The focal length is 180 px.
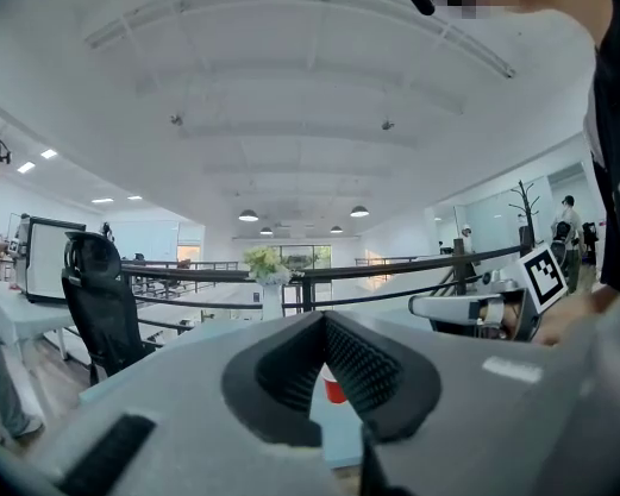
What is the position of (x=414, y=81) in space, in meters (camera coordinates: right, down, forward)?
(1.619, -2.552, 1.830)

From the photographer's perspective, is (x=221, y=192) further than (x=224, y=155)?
Yes

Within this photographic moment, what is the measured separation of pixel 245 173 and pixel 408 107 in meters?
4.150

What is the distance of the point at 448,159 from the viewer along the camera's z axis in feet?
9.474

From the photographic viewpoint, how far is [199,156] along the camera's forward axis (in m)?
3.732

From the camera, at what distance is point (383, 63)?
162.7 centimetres

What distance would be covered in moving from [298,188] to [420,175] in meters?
3.549

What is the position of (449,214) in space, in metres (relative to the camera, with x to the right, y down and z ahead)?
(3.991, -0.871, 4.290)

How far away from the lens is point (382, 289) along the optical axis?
9.155 feet

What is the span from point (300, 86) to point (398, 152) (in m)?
2.903

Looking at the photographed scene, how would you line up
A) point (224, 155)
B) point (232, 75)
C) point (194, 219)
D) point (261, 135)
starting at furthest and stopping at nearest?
point (194, 219) > point (224, 155) > point (261, 135) > point (232, 75)

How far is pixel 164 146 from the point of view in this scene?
267.1 centimetres

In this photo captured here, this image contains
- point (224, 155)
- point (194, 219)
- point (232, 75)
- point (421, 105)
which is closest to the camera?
point (232, 75)

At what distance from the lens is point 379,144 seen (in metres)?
3.550

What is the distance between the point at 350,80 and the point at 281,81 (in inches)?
41.57

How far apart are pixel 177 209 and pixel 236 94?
295.1 centimetres

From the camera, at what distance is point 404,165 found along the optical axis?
4200 millimetres

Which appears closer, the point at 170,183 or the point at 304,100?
the point at 304,100

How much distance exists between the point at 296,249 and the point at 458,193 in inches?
198.81

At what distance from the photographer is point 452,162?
9.162 feet

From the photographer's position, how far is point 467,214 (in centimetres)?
399.3

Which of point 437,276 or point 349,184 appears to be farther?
point 349,184

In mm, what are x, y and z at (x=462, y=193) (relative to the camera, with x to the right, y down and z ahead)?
(3231, -1087, 2977)
